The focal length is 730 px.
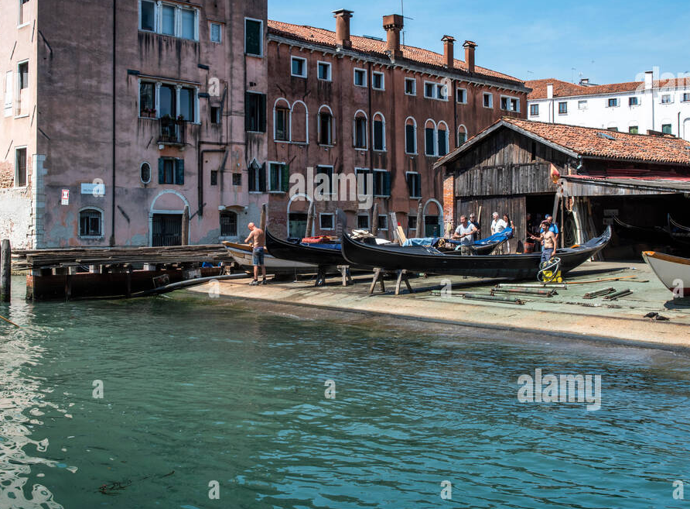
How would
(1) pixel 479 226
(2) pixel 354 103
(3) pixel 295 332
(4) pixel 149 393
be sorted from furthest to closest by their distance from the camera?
(2) pixel 354 103, (1) pixel 479 226, (3) pixel 295 332, (4) pixel 149 393

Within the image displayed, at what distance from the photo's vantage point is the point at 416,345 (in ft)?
43.2

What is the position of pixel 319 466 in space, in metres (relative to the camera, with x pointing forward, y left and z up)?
(6.57, 0.23, -1.89)

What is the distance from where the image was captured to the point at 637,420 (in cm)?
802

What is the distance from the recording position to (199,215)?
3022 centimetres

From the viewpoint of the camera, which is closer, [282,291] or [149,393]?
[149,393]

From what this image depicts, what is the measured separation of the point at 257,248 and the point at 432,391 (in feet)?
46.4

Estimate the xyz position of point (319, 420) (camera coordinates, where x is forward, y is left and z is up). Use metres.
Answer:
(8.04, 0.29, -1.81)

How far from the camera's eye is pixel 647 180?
19940 millimetres

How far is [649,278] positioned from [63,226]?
1967 cm

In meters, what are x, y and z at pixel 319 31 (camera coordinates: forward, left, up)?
(37.65, 1.32, 11.70)

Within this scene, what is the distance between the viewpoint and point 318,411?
331 inches

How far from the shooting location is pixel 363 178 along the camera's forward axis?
3655 centimetres

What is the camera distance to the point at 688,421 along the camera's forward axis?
7.95 meters

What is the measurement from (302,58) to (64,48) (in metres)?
11.4

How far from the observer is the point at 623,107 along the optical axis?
211ft

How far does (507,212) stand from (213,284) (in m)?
10.5

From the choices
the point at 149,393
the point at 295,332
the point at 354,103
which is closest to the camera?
the point at 149,393

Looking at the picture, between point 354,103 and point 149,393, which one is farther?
point 354,103

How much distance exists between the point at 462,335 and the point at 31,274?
1238 centimetres

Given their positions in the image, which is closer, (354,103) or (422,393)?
(422,393)

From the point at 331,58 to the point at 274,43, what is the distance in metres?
3.29

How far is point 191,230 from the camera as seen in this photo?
30.0m
